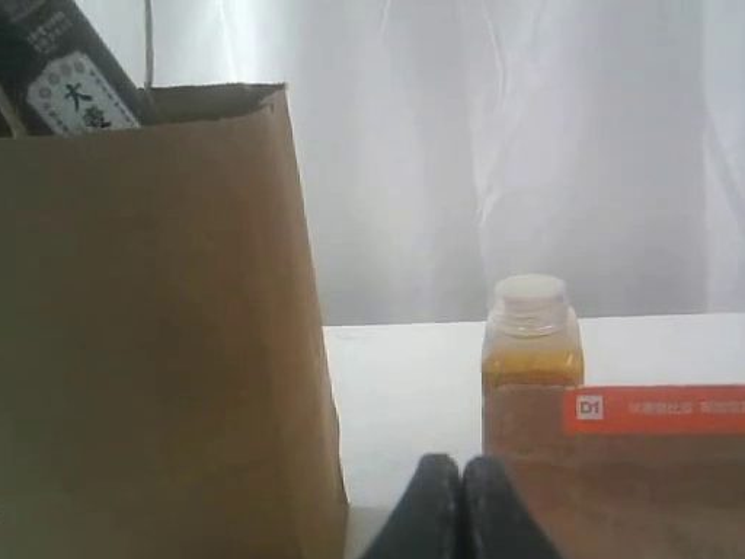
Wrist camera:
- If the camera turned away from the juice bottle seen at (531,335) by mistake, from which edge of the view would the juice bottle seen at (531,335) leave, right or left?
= right
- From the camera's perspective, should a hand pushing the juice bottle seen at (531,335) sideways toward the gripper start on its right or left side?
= right
